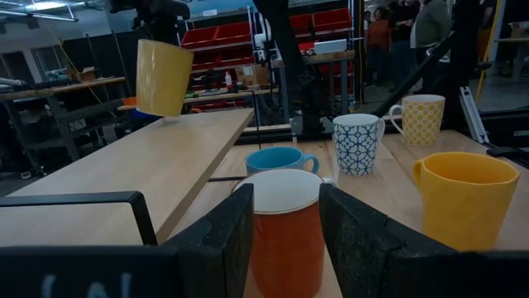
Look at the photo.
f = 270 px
Robot, how far are your fingertips from the blue mug at column 276, row 157 in cm?
=> About 33.0cm.
wrist view, how much up or down to line the jaws with the orange mug at column 287, row 247 in cm?
=> Down: 10.3cm.
How far ahead along the tool axis is the orange mug at column 287, row 247 from the TCP in cm?
=> About 9.4cm.
